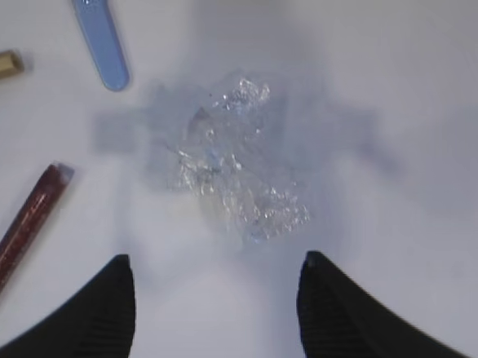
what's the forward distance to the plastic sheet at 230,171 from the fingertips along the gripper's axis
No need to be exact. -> around 12cm
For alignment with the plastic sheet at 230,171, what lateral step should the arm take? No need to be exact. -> right by 1cm
